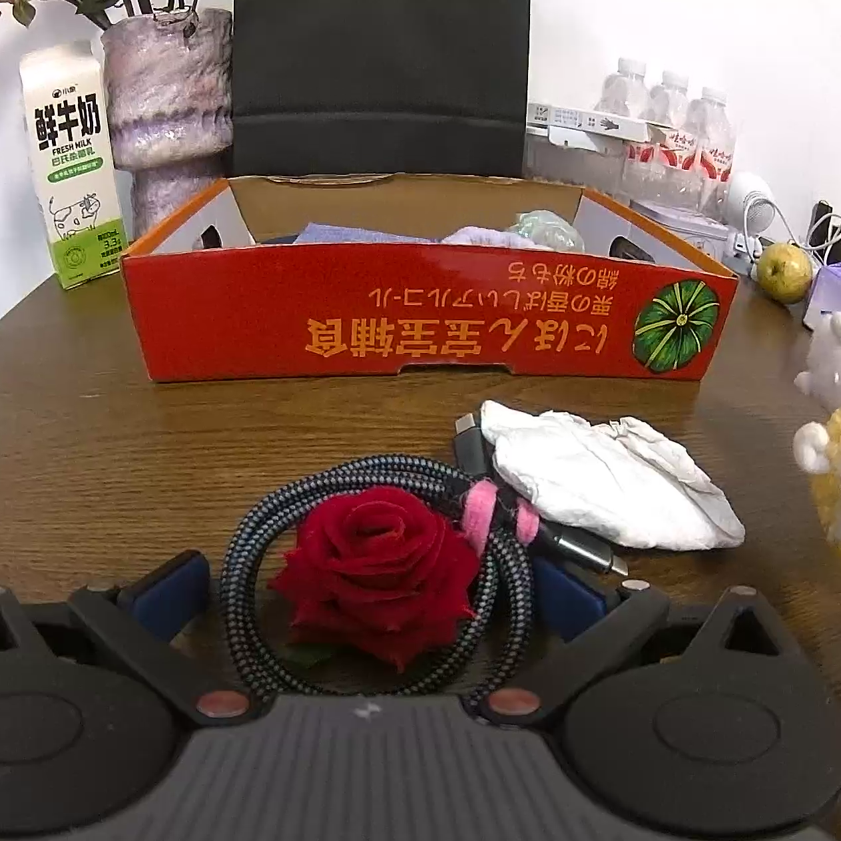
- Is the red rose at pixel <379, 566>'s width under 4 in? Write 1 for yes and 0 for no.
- 1
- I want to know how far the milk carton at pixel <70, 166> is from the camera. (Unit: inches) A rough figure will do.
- Roughly 13 in from the viewpoint.
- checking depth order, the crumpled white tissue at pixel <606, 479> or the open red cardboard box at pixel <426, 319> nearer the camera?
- Pretty sure it's the crumpled white tissue.
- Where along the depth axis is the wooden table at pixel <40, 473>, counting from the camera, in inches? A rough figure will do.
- The camera is 8 in from the wooden table at pixel <40, 473>.
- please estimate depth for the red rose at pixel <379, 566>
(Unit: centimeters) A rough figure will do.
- Estimated at 12 cm.
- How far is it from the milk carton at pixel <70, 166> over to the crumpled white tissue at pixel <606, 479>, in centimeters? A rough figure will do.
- About 45 cm.
